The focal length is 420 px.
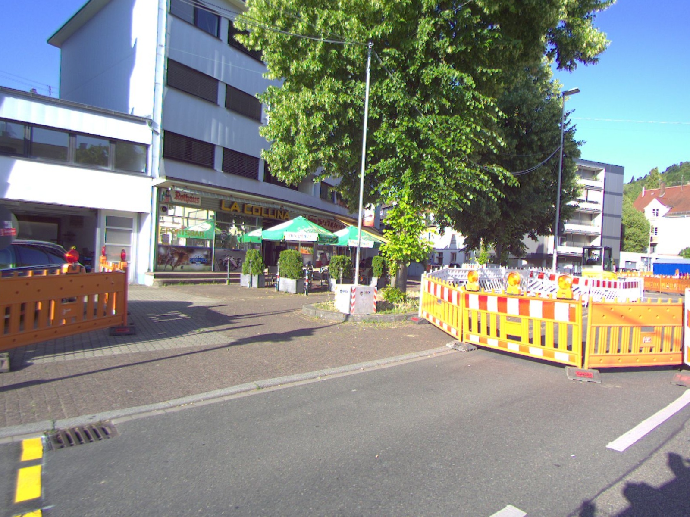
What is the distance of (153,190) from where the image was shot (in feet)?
52.6

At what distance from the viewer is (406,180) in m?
11.1

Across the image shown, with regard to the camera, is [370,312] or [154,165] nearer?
[370,312]

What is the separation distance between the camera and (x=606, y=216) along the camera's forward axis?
54.8 metres

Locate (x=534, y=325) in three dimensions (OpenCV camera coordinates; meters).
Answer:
(4.73, 1.61, 10.49)

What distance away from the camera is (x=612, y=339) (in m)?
6.07

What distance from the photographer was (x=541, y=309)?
255 inches

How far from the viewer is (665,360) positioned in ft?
20.6

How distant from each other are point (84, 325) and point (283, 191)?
1568 cm

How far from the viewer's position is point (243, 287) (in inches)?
603

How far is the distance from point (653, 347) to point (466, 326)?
3748 millimetres

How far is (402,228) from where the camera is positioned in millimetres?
11644

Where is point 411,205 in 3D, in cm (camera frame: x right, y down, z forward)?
(182, -138, 1154)

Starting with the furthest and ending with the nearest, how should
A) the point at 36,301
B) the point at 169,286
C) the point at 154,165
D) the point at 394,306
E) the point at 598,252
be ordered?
1. the point at 598,252
2. the point at 154,165
3. the point at 169,286
4. the point at 394,306
5. the point at 36,301

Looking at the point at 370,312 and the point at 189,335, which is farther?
the point at 370,312

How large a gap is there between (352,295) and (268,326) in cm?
205

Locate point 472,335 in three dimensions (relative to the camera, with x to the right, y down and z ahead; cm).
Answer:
(236, 138, 781)

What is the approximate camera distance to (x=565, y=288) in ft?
69.2

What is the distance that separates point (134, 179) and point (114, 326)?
9988 mm

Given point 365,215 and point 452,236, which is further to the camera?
point 452,236

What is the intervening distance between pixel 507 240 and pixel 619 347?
17.8m

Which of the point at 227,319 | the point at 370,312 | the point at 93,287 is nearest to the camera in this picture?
the point at 93,287

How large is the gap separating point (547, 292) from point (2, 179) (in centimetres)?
1910
